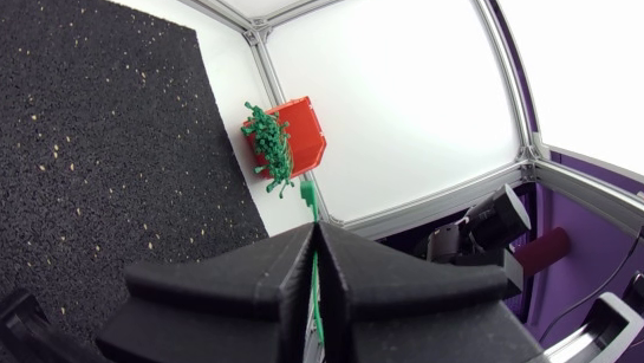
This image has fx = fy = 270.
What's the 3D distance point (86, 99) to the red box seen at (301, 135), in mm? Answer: 543 mm
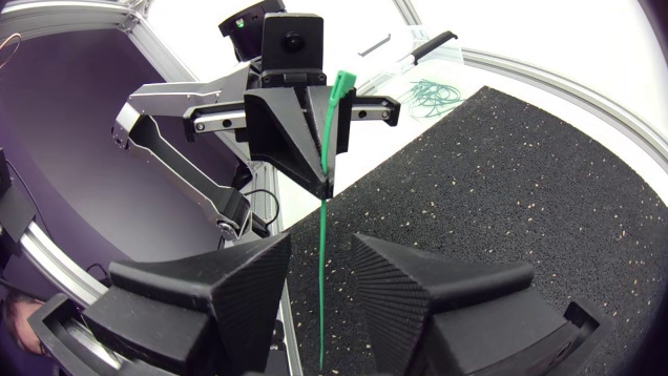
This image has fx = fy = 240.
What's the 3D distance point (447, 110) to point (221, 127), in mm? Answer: 483 mm
